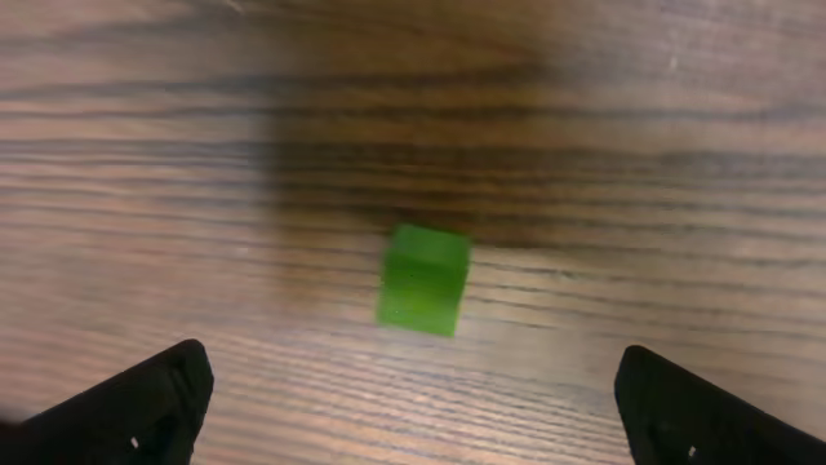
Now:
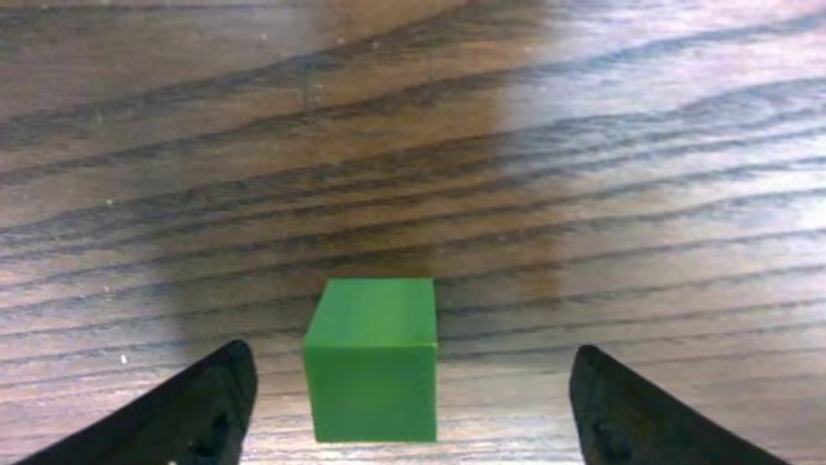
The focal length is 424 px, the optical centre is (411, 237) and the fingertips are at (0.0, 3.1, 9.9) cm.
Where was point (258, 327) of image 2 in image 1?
[341, 246]
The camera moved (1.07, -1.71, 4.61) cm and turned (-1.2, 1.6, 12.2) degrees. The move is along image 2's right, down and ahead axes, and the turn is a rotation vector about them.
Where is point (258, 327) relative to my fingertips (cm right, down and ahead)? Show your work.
Match in image 1: (341, 246)
Lens distortion: small
With the camera's turn undone = (341, 246) rotated by (1.2, -1.6, -12.2) degrees = (331, 253)
Shift in y = 253 - 327 = -74 px
Pixels from centre = 253 - 237 = 16 px
Depth = (focal length * move down - pixels from centre * move ahead) / shift = (424 * (-1.71) - 16 * 4.61) / (-74) = (-725.04 - 73.76) / (-74) = -798.8 / (-74) = 10.8 cm
Right of the camera = (x - centre x) * depth / focal length = (258 - 411) * 10.8 / 424 = -3.9 cm
Down from the camera = (y - centre y) * depth / focal length = (327 - 237) * 10.8 / 424 = 2.3 cm
From the fingertips = (right, down, depth) - fingertips = (-3.9, 2.3, 10.8) - (0.0, 3.1, 9.9) = (-3.9, -0.8, 0.9) cm
Would the fingertips close on that exact spot? maybe
